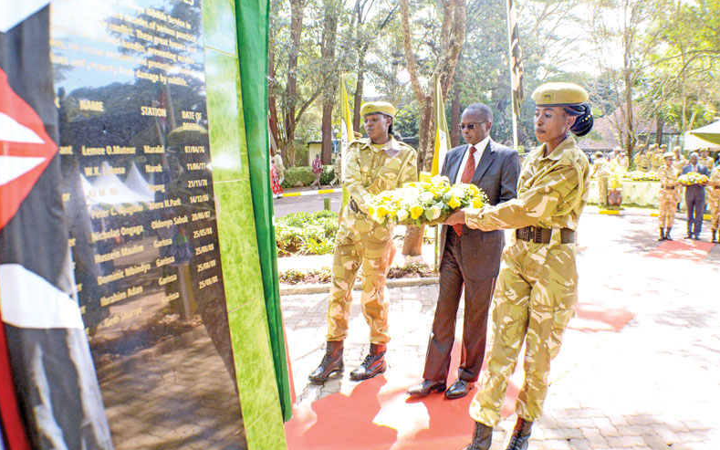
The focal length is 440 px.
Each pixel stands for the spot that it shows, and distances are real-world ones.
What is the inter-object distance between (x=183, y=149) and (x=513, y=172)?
8.19ft

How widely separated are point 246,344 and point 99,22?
122 cm

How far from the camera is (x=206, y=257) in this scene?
5.21 feet

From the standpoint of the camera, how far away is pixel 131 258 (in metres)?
1.28

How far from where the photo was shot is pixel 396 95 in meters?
23.7

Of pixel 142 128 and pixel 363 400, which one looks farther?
pixel 363 400

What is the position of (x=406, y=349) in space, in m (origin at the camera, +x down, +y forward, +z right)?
(1.25, 4.42, 0.47)

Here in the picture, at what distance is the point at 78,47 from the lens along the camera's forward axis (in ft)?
3.67

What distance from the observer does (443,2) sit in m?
8.09

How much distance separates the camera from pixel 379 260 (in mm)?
3727

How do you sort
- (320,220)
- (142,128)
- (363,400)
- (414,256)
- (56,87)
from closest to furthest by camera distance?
(56,87) → (142,128) → (363,400) → (414,256) → (320,220)

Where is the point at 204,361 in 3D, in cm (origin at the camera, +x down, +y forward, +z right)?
(49, 158, -56)

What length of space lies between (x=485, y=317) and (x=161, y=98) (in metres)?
2.76

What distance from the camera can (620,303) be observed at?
5.78m

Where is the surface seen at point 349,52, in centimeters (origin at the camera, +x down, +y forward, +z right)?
(-801, 2048, -46)

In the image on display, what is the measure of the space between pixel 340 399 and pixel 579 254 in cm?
719

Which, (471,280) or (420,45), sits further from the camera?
(420,45)

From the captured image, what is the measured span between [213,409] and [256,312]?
1.34ft

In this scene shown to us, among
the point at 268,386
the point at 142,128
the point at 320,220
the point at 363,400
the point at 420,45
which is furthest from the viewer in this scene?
the point at 420,45

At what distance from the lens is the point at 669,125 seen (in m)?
42.8

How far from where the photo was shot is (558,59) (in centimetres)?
2697

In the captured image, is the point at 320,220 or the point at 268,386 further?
the point at 320,220

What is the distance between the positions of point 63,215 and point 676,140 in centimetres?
4900
